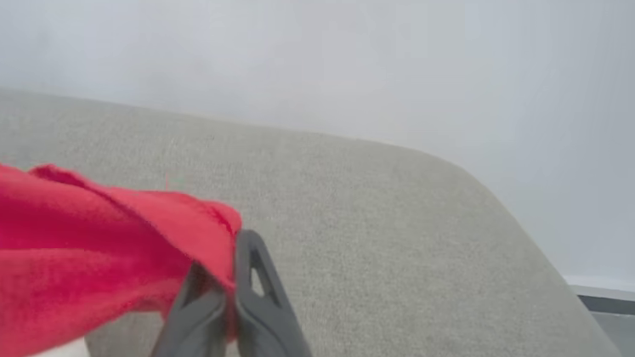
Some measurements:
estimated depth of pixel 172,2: 463 millimeters.
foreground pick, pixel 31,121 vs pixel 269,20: Pixel 31,121.
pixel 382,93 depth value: 547 millimeters.
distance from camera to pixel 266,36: 496 millimeters.
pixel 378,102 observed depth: 552 millimeters.
